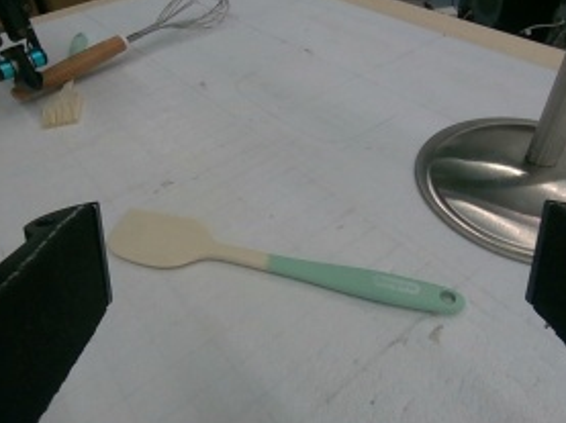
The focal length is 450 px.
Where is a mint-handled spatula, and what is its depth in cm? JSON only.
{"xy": [160, 240], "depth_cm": 27.7}
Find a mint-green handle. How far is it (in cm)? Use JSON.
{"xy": [391, 289], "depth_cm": 23.2}
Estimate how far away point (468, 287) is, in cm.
23.6
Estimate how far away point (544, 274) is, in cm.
8.6
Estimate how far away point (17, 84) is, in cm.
39.3
